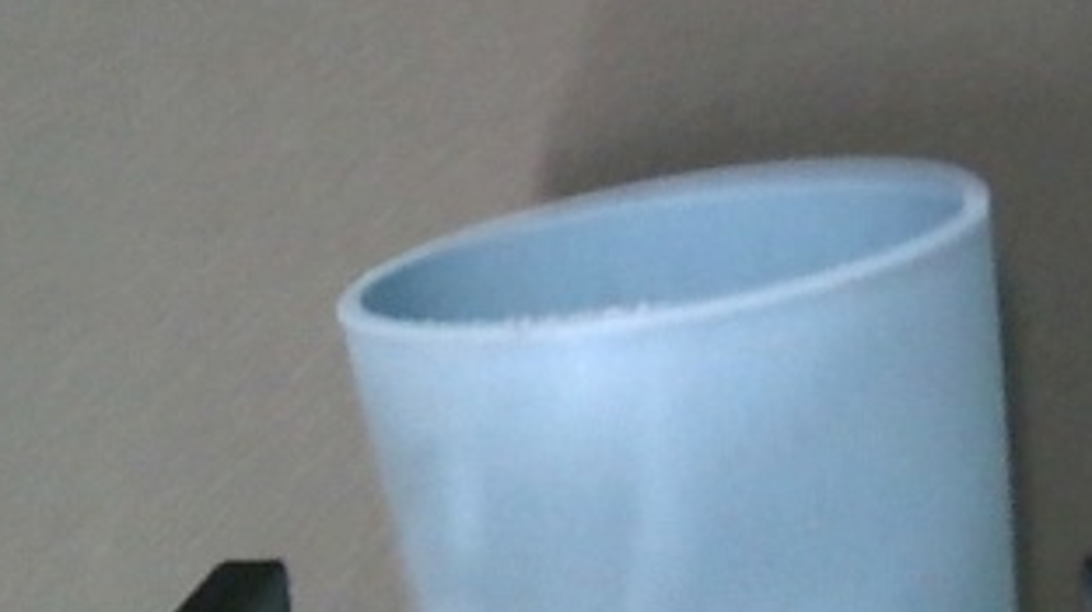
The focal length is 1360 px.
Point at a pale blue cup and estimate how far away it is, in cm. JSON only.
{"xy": [687, 414], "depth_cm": 14.3}
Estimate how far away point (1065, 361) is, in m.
0.20
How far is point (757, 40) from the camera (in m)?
0.20
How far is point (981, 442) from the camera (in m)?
0.17
